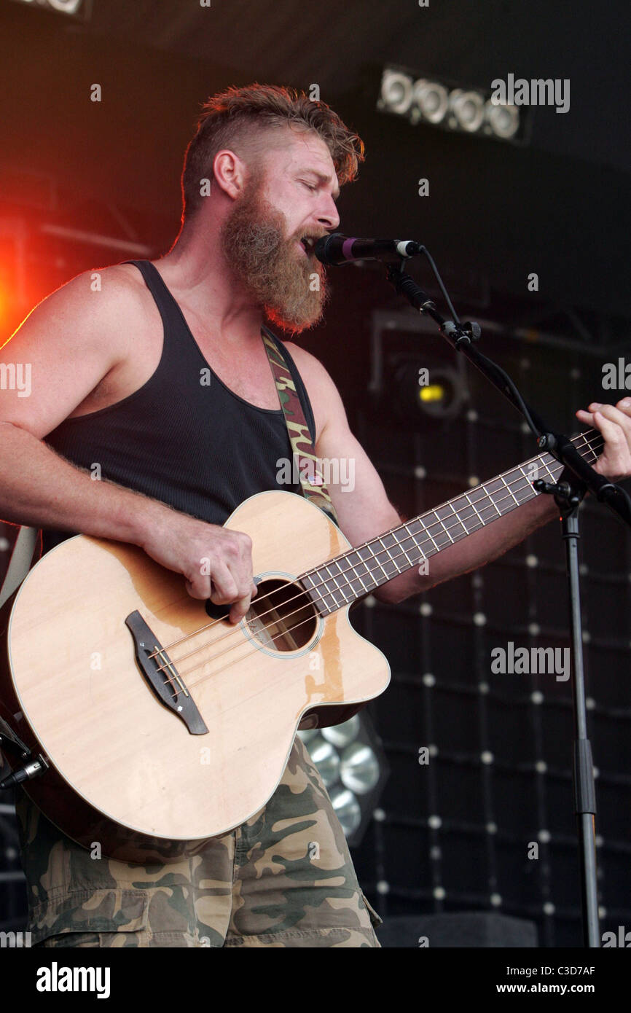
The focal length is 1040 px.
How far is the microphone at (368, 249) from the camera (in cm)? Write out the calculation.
Opposite edges: (314, 255), (423, 247)
Actual size across the view ≈ 27.2 cm
Apparent size = sqrt((423 - 314)^2 + (255 - 247)^2) = 109 px
Depth = focal length * actual size / apparent size = 1040 * 27.2 / 109 = 259.5 cm
